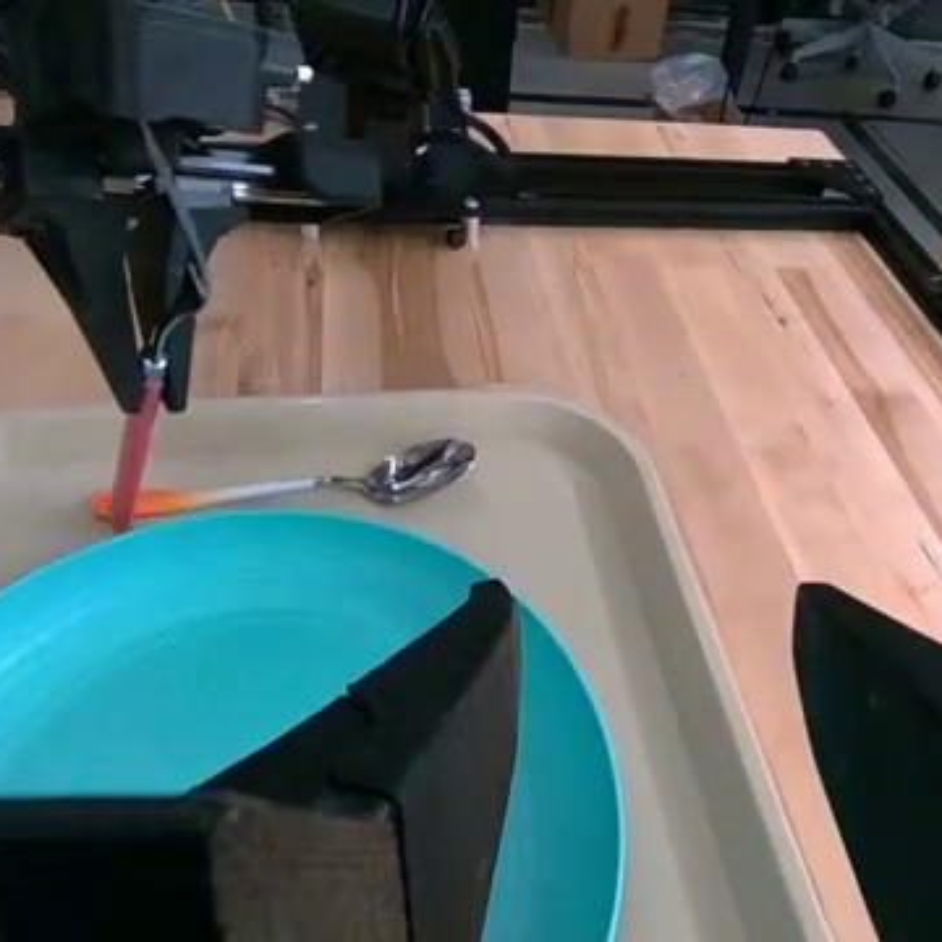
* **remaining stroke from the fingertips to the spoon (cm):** 29
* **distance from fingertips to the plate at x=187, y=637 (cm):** 28
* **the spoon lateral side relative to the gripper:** left
